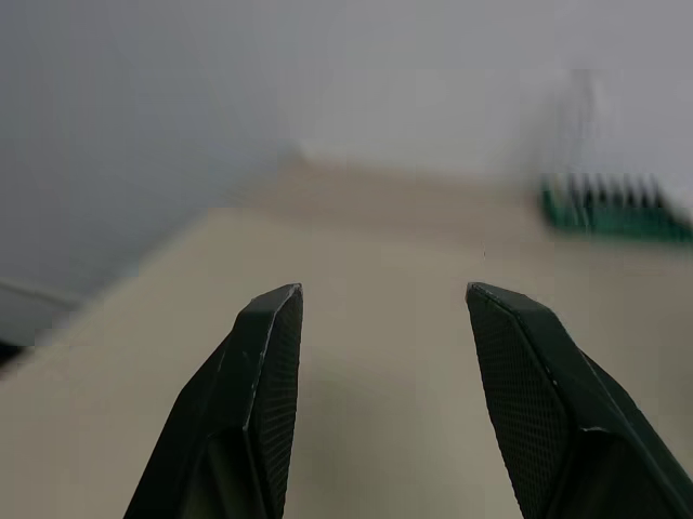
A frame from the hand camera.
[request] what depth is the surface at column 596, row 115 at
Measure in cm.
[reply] Roughly 50.8 centimetres from the viewpoint.
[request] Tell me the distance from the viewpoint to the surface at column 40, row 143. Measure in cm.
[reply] It's 79.1 centimetres away.
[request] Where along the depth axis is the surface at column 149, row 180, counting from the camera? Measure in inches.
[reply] 30.4 inches from the camera.
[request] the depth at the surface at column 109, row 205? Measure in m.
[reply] 0.815 metres.
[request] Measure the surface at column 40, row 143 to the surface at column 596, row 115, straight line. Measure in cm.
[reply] It's about 91.9 centimetres.
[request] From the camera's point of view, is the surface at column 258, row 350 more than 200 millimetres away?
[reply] no
